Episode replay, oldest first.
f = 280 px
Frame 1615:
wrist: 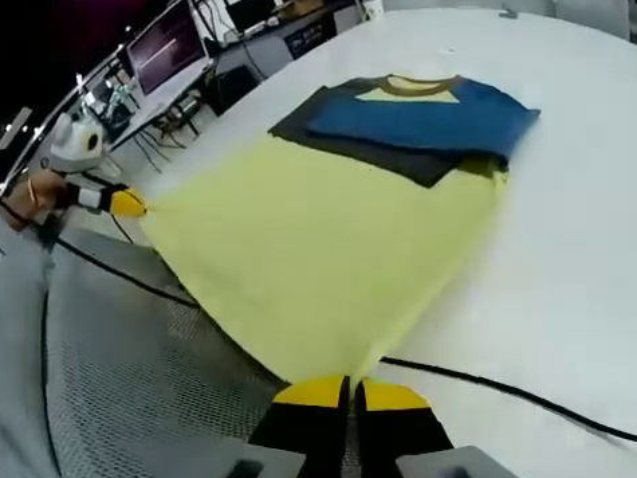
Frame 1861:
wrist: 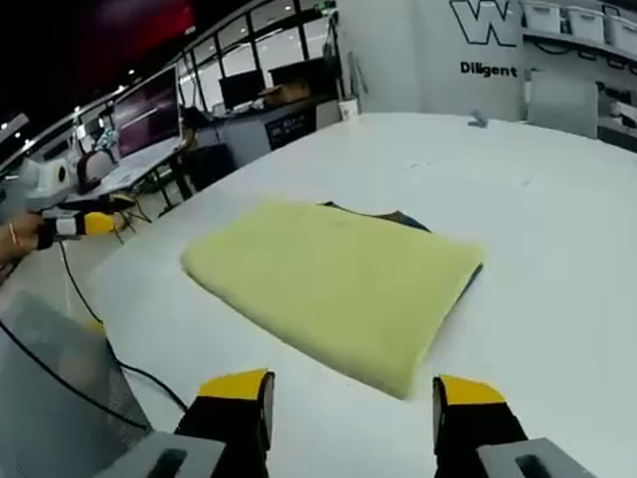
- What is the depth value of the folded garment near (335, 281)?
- 314 millimeters.
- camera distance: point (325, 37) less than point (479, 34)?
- Nope.
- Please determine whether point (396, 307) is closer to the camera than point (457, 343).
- Nope.
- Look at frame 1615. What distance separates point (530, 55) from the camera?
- 353 millimeters.
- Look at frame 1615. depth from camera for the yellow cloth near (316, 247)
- 246 millimeters.
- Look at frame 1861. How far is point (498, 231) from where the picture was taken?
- 326 millimeters.
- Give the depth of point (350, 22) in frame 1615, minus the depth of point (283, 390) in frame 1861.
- 1849 millimeters.
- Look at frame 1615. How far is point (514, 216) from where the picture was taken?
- 202 millimeters.
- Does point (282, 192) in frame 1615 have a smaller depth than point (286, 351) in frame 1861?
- Nope.
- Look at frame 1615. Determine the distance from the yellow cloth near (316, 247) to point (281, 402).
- 167 millimeters.
